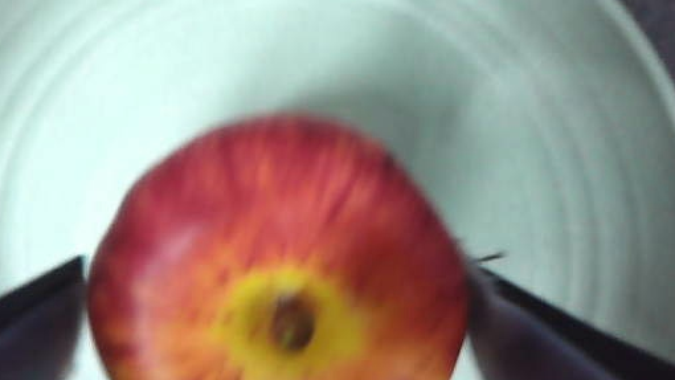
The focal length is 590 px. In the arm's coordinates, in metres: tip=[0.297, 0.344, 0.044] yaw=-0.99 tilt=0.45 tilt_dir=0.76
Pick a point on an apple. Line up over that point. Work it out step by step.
Apple: at (279, 293)
Going straight down, the gripper lands at: (276, 272)
Gap right in the picture ~ 0.004 m
Gap up in the picture ~ 0.001 m
Picture right, in the arm's axes = (cos(yaw), sin(yaw)) = (cos(-0.99), sin(-0.99)) = (0.549, -0.836)
Picture up, in the arm's axes = (-sin(yaw), cos(yaw)) = (0.836, 0.549)
Move = gap right * picture right + gap up * picture up = 0.004 * (0.549, -0.836) + 0.001 * (0.836, 0.549) = (0.003, -0.003) m
New position = tip + move = (0.297, 0.344) + (0.003, -0.003) = (0.300, 0.341) m
Length of the move = sqrt(0.003**2 + (-0.003)**2) = 0.004 m
Lined up already (within 0.02 m)? 0.004 < 0.02, so yes
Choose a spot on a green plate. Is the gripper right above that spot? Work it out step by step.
Green plate: at (279, 15)
Going straight down, the gripper lands at: (276, 272)
Gap right in the picture ~ -0.002 m
Gap up in the picture ~ 0.067 m
Picture right, in the arm's axes = (cos(yaw), sin(yaw)) = (cos(-0.99), sin(-0.99)) = (0.549, -0.836)
Picture up, in the arm's axes = (-sin(yaw), cos(yaw)) = (0.836, 0.549)
Move = gap right * picture right + gap up * picture up = -0.002 * (0.549, -0.836) + 0.067 * (0.836, 0.549) = (0.055, 0.038) m
New position = tip + move = (0.297, 0.344) + (0.055, 0.038) = (0.352, 0.382) m
Length of the move = sqrt(0.055**2 + 0.038**2) = 0.067 m
Lined up (within 0.02 m)? 0.067 >= 0.02, so no
